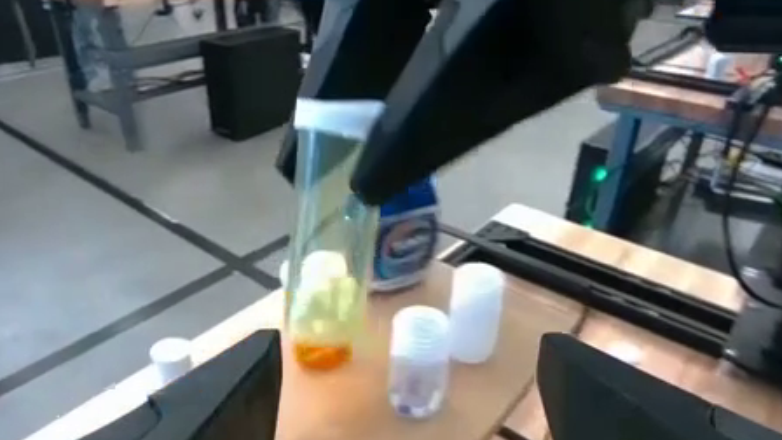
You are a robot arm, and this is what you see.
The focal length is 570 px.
On the horizontal axis of the image, the gripper is positioned relative to the white cap @ (477,280) on the left.
To get to the spot where the white cap @ (477,280) is, the blue bottle @ (404,250) should go, by the camera's axes, 4 centimeters right, 2 centimeters down and 7 centimeters back.
